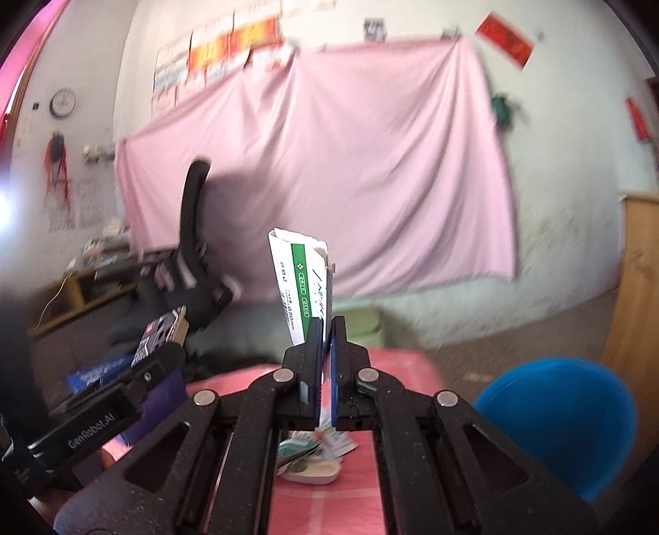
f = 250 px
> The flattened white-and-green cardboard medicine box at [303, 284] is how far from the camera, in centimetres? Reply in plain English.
The camera is separated from the flattened white-and-green cardboard medicine box at [303, 284] by 13.4 cm.
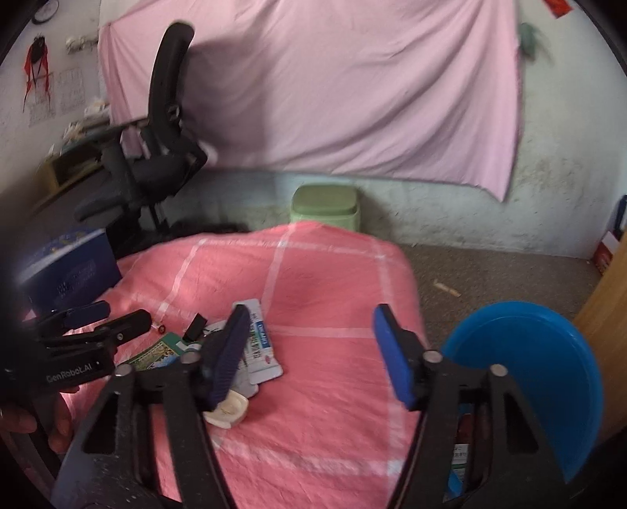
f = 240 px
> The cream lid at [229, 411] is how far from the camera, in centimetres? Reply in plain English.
The camera is separated from the cream lid at [229, 411] by 11.0 cm.
